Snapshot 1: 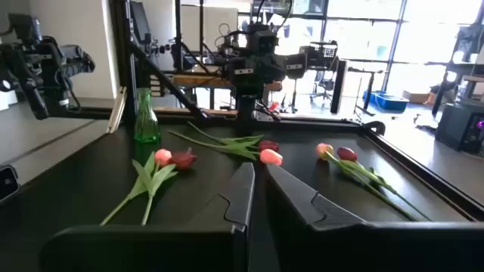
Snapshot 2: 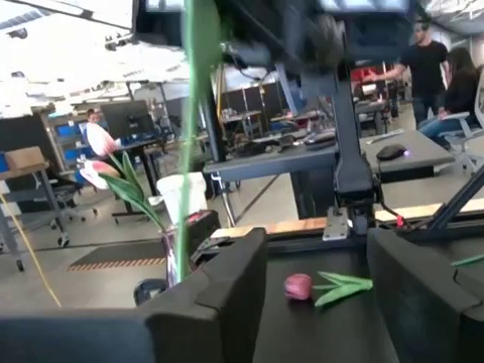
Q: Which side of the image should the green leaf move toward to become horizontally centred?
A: left
